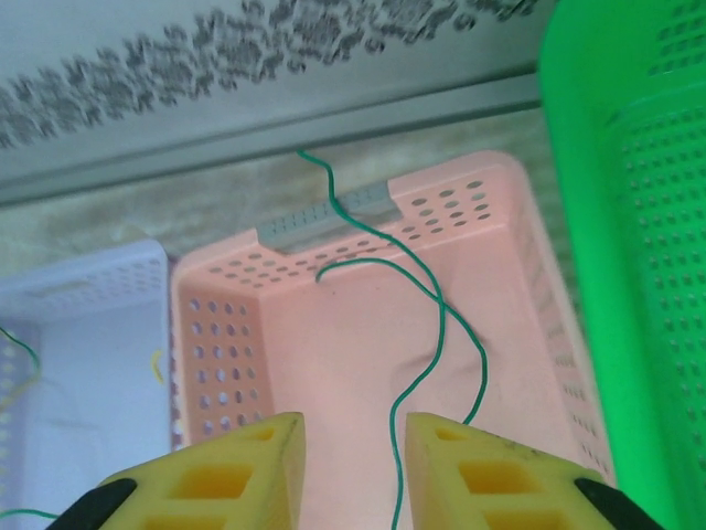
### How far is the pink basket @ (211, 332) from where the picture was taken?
282 millimeters

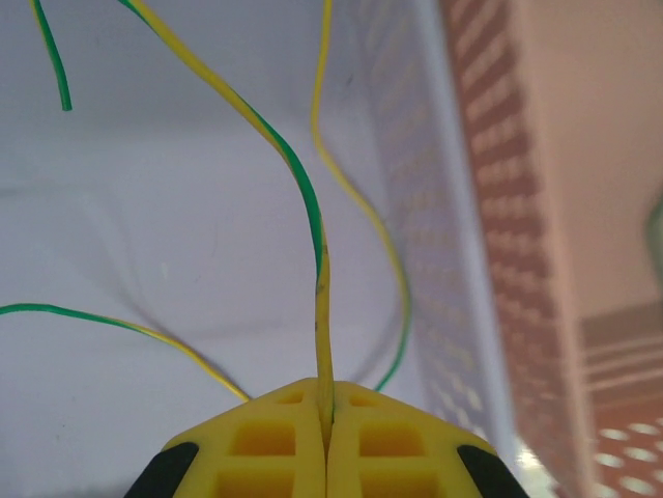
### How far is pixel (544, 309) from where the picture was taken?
138 millimeters

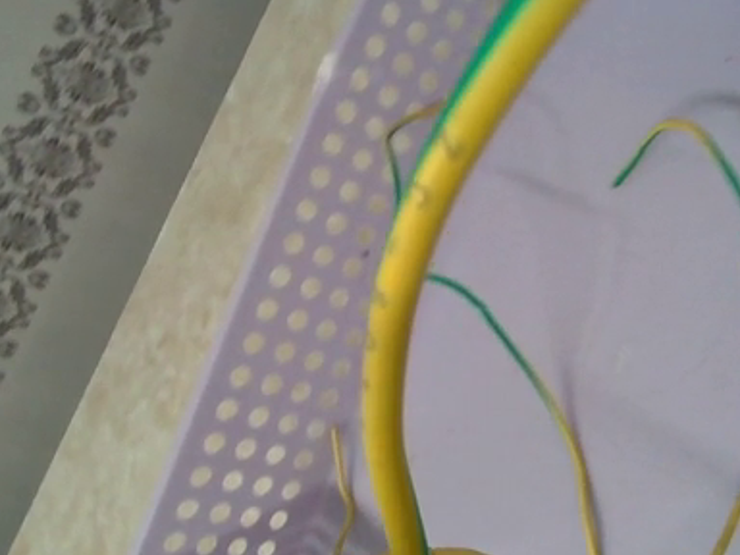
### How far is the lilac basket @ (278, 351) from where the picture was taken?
323 millimeters

